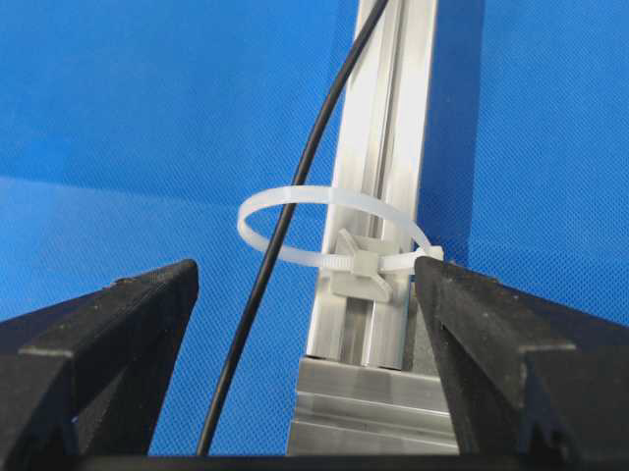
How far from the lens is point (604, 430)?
6.9 cm

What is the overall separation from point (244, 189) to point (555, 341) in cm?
17.2

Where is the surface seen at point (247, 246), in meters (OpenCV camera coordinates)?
(-0.024, 0.001, 0.238)

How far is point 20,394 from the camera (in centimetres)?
7.5

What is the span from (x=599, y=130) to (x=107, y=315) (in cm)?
21.6

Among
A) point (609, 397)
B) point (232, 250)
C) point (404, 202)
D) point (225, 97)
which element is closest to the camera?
point (609, 397)

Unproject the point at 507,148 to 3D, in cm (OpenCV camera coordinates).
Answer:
(7.7, -3.7, 25.0)

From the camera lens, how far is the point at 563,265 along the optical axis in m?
0.231

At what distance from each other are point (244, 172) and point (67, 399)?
174mm

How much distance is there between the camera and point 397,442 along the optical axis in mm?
185

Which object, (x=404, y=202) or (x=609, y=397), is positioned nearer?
(x=609, y=397)

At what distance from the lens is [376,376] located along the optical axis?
0.192m

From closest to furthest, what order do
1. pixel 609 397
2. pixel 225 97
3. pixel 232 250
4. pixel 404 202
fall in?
pixel 609 397, pixel 404 202, pixel 232 250, pixel 225 97

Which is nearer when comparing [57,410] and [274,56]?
[57,410]

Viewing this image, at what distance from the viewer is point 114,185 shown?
0.249 metres

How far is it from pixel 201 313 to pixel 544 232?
0.424ft

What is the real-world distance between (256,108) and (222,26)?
4.5cm

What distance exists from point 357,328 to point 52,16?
7.79 inches

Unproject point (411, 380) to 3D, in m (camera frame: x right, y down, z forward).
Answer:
(0.030, 0.041, 0.191)

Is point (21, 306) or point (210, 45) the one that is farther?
point (210, 45)

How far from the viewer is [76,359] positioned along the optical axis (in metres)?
0.085

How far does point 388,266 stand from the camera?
19.7 centimetres

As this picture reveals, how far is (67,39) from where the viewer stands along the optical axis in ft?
0.907
